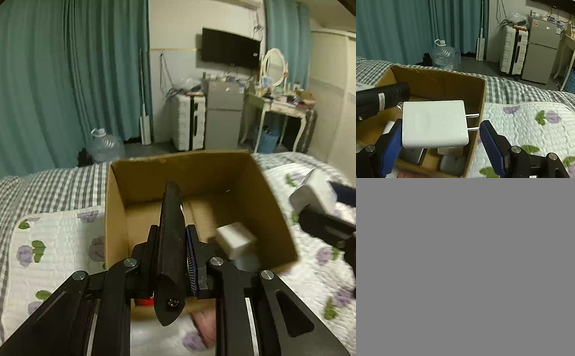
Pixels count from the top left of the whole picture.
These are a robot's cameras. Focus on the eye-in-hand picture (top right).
Prompt: Check: the floral quilt at 543,136 nearer than 20 cm to camera?
A) No
B) Yes
Response: A

Prompt: Is the white charger block at 434,124 set back farther from the camera than the surface at 538,26?
A) No
B) Yes
Response: A

Prompt: Give me the depth of the surface at 528,64.
A) 74.4 cm
B) 324.0 cm
C) 35.6 cm
D) 155.2 cm
Response: D

